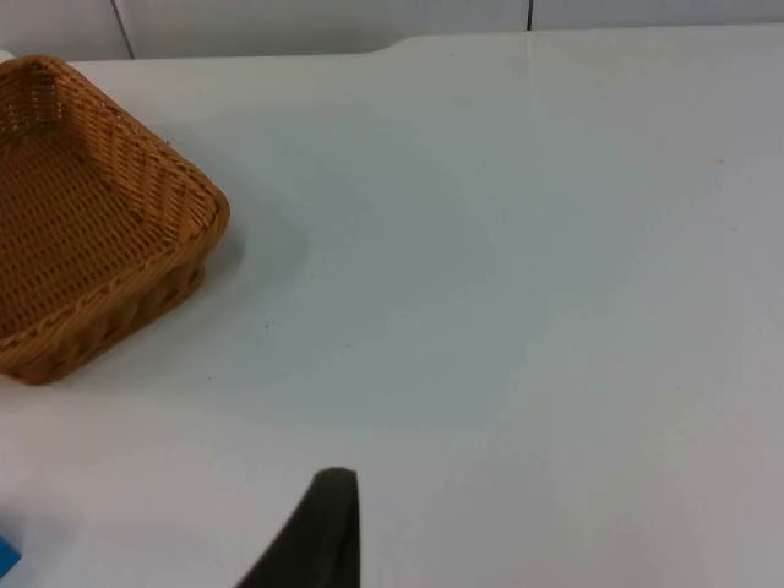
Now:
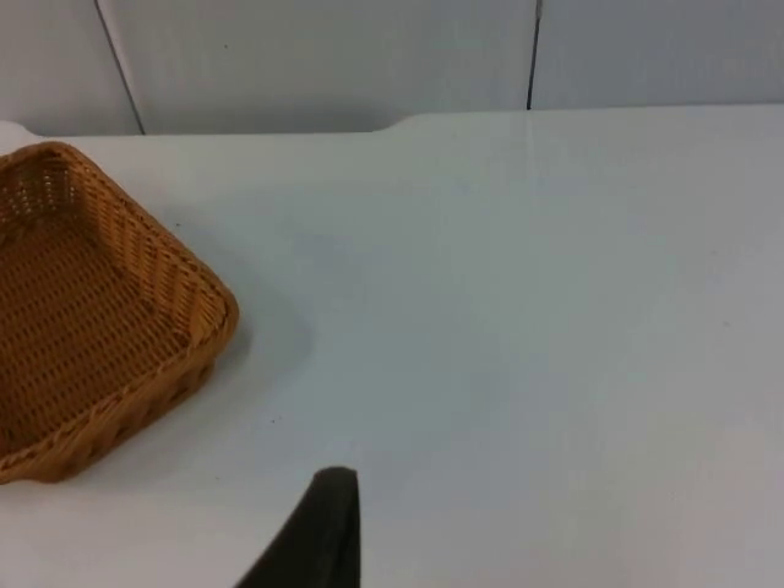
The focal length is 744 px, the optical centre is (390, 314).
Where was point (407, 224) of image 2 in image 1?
[404, 140]
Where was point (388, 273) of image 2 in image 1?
[385, 186]
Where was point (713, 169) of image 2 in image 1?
[718, 84]
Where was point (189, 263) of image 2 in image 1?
[178, 165]
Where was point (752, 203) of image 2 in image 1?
[759, 115]
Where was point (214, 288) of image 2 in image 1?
[204, 187]
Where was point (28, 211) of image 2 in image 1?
[15, 128]
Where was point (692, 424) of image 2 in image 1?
[698, 322]
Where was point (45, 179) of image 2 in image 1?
[32, 94]
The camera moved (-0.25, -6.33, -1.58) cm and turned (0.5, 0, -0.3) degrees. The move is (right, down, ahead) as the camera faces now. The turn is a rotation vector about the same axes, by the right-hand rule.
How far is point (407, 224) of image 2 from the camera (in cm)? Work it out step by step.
In image 1: (404, 140)
Lens distortion: small
Corrected for the turn = (404, 140) rotated by (-0.5, 0, 0.3) degrees = (405, 147)
Parallax in y = 147 - 224 = -77 px
Pixels from centre = 147 - 314 = -167 px
Depth = (focal length * move down - pixels from centre * move ahead) / parallax = (744 * (-6.33) - (-167) * (-1.58)) / (-77) = (-4709.52 - 263.86) / (-77) = -4973.38 / (-77) = 64.6 cm
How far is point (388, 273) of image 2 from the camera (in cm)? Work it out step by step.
In image 1: (385, 186)
Lens distortion: small
Corrected for the turn = (385, 186) rotated by (-0.5, 0, 0.3) degrees = (386, 193)
Parallax in y = 193 - 273 = -80 px
Pixels from centre = 193 - 314 = -121 px
Depth = (focal length * move down - pixels from centre * move ahead) / parallax = (744 * (-6.33) - (-121) * (-1.58)) / (-80) = (-4709.52 - 191.18) / (-80) = -4900.7 / (-80) = 61.3 cm
